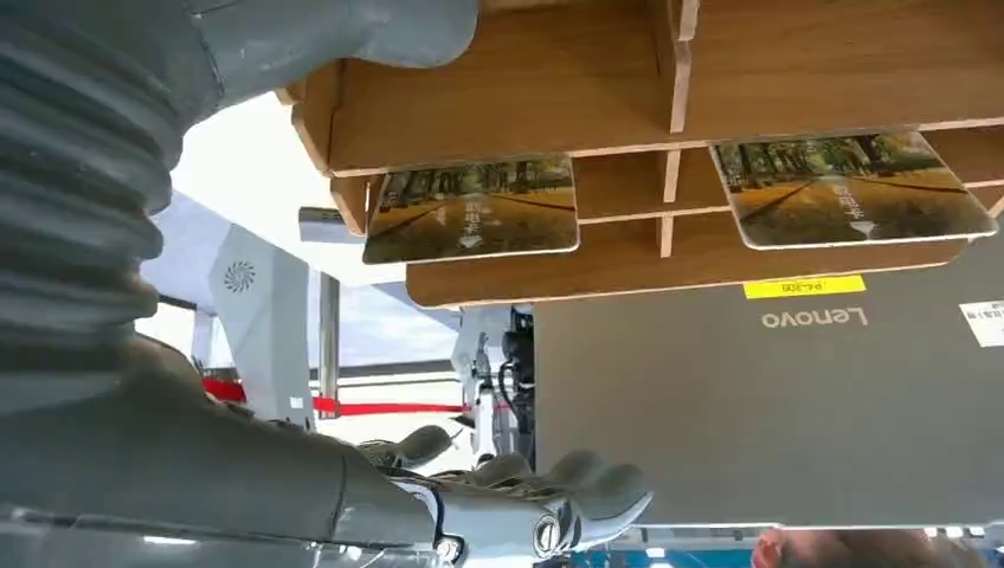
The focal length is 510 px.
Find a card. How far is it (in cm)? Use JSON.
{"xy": [845, 189], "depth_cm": 13.2}
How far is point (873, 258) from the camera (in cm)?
17.6
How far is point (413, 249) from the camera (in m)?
0.137
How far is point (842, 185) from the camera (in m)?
0.133
